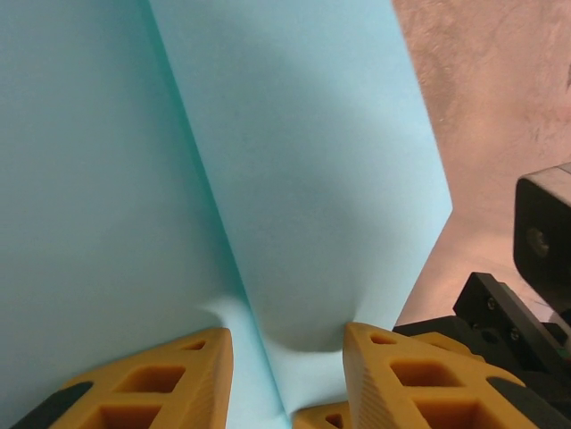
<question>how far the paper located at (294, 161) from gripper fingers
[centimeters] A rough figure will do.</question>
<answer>5 centimeters</answer>
